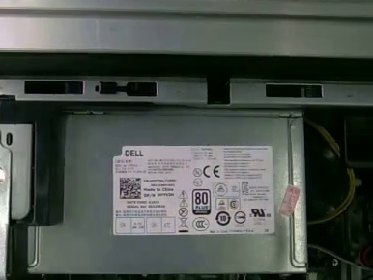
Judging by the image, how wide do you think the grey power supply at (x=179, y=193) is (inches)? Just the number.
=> 3.1
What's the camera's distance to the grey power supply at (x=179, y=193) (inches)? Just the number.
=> 7.3
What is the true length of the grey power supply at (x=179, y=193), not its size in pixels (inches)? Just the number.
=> 4.6
